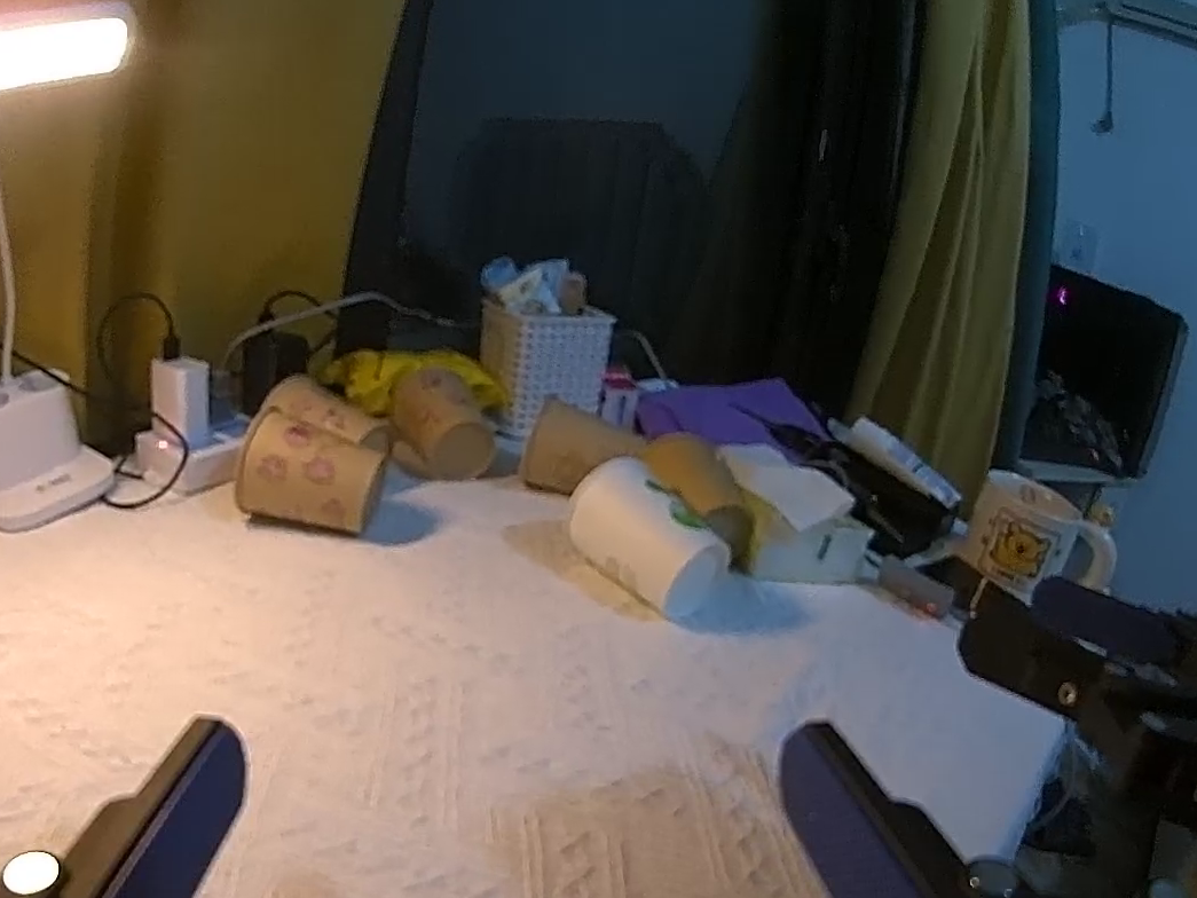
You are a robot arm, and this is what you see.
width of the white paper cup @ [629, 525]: 61 millimeters
